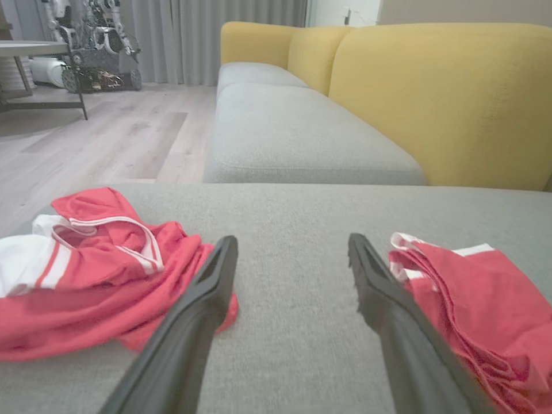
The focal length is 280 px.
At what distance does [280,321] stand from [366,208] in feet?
0.78

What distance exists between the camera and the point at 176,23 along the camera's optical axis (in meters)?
3.19

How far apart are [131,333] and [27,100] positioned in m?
3.07

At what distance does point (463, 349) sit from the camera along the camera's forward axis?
168 mm

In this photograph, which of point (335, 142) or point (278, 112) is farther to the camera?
point (278, 112)

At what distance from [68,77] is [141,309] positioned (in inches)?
129.17

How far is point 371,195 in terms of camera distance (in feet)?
1.51

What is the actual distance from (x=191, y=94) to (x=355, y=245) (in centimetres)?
326.6

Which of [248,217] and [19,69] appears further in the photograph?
[19,69]

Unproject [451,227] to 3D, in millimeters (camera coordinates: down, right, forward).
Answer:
(29, 241, 370)

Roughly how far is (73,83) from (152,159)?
6.323ft

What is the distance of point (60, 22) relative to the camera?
274.0cm

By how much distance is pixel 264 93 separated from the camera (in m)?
1.21

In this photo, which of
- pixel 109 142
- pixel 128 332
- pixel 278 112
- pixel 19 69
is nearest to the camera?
pixel 128 332

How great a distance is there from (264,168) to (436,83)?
534 millimetres

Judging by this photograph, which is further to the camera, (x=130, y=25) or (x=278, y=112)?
(x=130, y=25)

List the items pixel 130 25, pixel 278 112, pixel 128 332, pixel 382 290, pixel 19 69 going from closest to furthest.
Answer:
pixel 382 290 → pixel 128 332 → pixel 278 112 → pixel 19 69 → pixel 130 25

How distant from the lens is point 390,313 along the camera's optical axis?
0.07 meters

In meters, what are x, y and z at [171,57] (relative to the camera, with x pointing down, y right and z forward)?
(-1.731, -1.210, 3.353)

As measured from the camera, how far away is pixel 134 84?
2.94m

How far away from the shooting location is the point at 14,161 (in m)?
1.35

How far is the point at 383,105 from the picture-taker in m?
1.01

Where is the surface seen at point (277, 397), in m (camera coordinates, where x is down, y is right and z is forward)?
(0.134, 0.001, 0.190)
